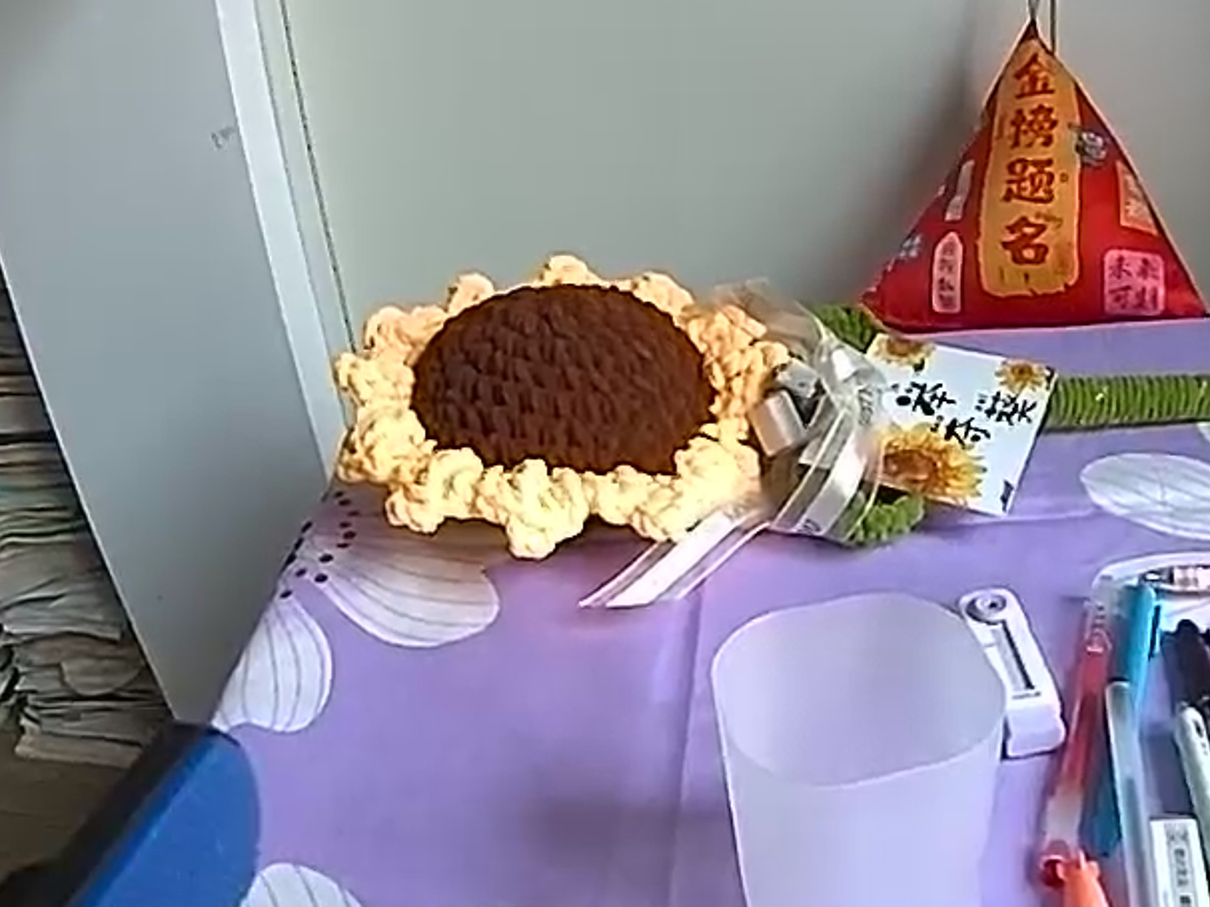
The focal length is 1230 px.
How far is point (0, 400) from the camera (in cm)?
93.7
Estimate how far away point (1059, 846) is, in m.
0.358
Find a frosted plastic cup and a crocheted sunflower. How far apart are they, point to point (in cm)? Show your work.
Frosted plastic cup: at (861, 708), depth ≈ 33.7 cm
Crocheted sunflower: at (562, 402), depth ≈ 50.1 cm
Difference across the image ≈ 14.1 cm
Depth difference = 50.1 − 33.7 = 16.4 cm
Straight-line distance = √(difference across the image² + depth difference²) = √(14.1² + 16.4²) = 21.6 cm
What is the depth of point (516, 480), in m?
0.475
